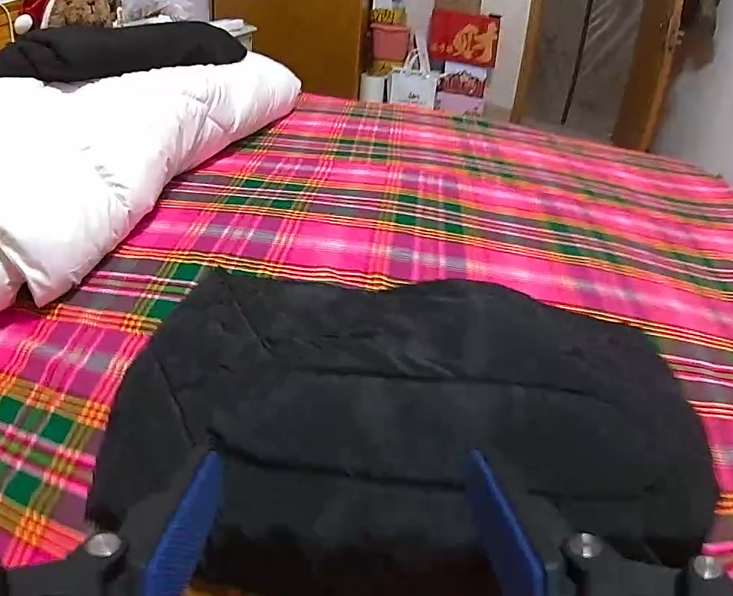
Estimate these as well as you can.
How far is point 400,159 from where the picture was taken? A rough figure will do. 92cm
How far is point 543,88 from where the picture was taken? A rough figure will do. 279cm
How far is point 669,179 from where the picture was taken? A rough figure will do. 103cm
